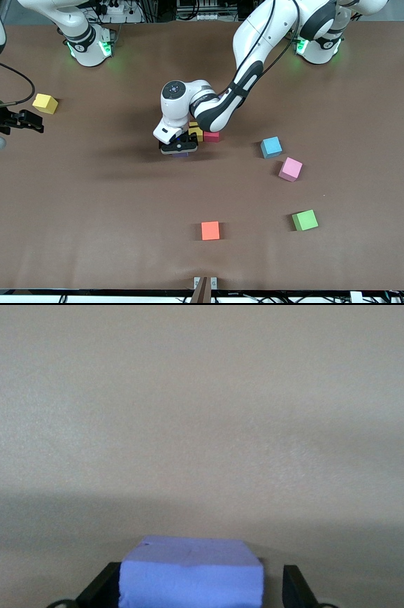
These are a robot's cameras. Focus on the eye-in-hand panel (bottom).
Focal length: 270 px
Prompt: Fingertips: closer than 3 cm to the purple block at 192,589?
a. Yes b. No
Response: b

